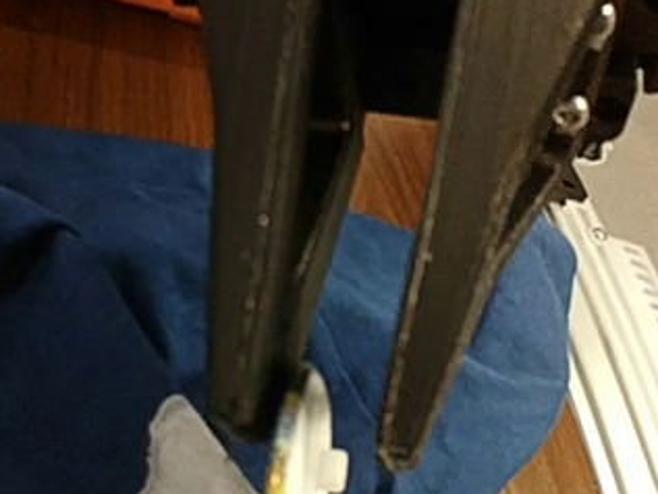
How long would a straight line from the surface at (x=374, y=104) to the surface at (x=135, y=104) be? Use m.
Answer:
0.193 m
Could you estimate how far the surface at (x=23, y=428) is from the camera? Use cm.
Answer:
15.4 cm
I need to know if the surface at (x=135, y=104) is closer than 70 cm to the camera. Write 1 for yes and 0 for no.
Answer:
1
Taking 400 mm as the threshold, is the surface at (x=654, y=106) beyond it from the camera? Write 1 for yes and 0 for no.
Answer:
1
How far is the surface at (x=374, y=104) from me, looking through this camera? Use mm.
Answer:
136 mm
